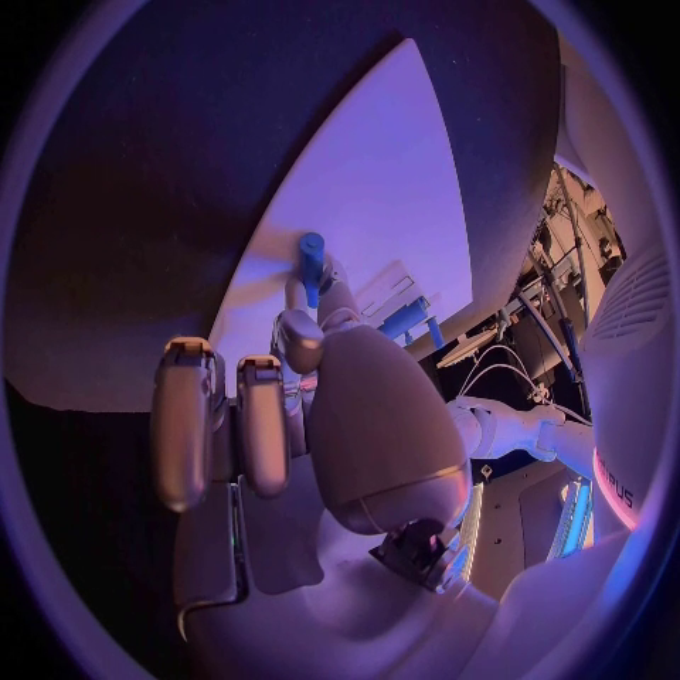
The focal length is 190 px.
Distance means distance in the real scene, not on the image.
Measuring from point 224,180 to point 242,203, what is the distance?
0.014 m

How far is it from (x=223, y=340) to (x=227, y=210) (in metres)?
0.109

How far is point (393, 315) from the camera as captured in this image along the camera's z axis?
0.203 metres

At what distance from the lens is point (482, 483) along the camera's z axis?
2000 millimetres

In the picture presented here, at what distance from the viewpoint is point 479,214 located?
5.33 inches

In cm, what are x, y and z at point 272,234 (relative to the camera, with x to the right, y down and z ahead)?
(-3.5, -4.8, 9.9)

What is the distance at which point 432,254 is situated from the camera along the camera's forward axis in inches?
6.46

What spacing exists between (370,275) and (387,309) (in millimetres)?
45

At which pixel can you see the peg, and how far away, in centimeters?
(310,254), 10.5 centimeters

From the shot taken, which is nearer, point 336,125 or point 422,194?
point 336,125

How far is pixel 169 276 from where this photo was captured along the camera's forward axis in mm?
94

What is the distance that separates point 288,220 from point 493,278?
380 millimetres

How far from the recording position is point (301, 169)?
0.075 m

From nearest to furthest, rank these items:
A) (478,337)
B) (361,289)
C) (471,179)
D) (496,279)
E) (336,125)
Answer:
1. (336,125)
2. (471,179)
3. (361,289)
4. (496,279)
5. (478,337)

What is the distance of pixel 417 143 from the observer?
76mm

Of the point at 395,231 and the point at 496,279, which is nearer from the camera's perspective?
the point at 395,231

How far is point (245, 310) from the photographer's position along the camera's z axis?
0.468 ft

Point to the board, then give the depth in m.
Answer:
(384, 183), 0.094 m

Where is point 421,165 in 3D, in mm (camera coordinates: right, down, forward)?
(52, -83, 88)
